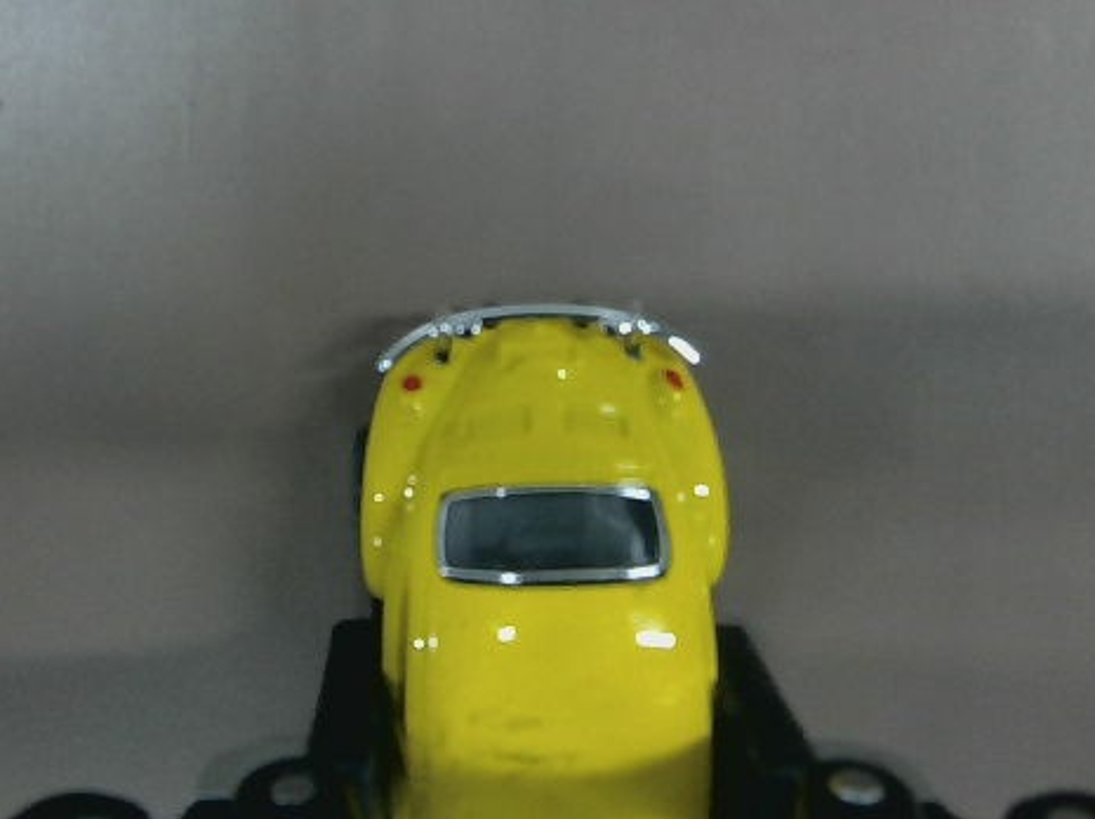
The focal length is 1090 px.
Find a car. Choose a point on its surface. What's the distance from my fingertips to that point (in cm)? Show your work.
Where the fingertips would meet: pixel (535, 689), depth ≈ 16.0 cm
Car: pixel (540, 580), depth ≈ 12.3 cm
Forward = object depth − fingertip depth = 12.3 − 16.0 = -3.7 cm
Right of the fingertips ≈ -0.2 cm
Down from the fingertips ≈ -2.6 cm
Distance = √(forward² + right² + down²) = √((-3.7)² + (-0.2)² + (-2.6)²) = 4.5 cm
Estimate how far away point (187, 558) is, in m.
0.16
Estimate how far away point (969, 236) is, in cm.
14.9
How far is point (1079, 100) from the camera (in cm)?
14.7
